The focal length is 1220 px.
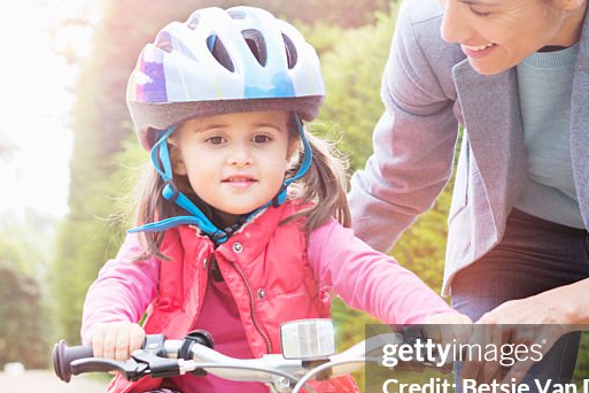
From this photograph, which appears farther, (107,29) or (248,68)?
(107,29)

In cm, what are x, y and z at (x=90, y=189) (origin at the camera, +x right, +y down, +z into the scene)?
(-204, -8, 1219)

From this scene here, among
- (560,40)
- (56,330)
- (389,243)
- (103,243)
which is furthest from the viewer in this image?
(56,330)

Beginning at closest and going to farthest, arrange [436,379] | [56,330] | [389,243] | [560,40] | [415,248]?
[560,40] < [389,243] < [436,379] < [415,248] < [56,330]

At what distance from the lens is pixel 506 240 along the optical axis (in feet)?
8.92

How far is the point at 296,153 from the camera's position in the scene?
2.86 meters

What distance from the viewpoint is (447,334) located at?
206cm

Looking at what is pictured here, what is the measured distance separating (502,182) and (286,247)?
0.48m

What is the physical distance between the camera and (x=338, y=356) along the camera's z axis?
2039 mm

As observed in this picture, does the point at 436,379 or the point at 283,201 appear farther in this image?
the point at 436,379

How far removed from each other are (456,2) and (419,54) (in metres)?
0.31

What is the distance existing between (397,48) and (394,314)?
0.66m

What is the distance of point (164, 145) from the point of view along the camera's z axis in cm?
262

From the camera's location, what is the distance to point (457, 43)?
8.16 ft

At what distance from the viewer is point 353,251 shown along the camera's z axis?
98.5 inches

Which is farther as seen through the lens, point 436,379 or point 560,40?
point 436,379

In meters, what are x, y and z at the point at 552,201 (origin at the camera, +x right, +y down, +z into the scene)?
(0.56, 0.01, 2.67)

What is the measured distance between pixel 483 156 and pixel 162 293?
748 mm

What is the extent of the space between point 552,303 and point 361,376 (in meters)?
3.58

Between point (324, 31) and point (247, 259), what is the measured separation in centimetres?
735

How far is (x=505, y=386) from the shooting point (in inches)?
99.8

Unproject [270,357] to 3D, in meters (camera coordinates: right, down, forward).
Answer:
(-0.04, 0.28, 2.11)

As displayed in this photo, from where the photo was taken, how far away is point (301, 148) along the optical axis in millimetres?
2844
